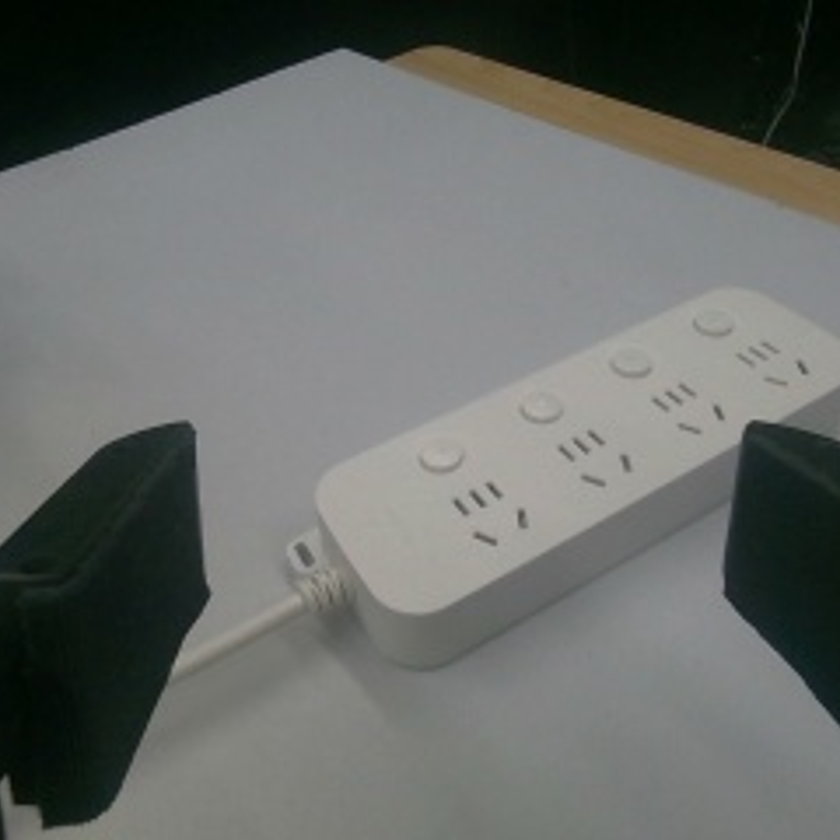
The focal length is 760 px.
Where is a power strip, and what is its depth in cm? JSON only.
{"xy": [498, 505], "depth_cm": 24.1}
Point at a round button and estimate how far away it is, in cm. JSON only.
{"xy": [439, 456], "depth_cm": 25.6}
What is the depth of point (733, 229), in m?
0.403
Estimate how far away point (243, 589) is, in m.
0.263
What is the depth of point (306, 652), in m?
0.244
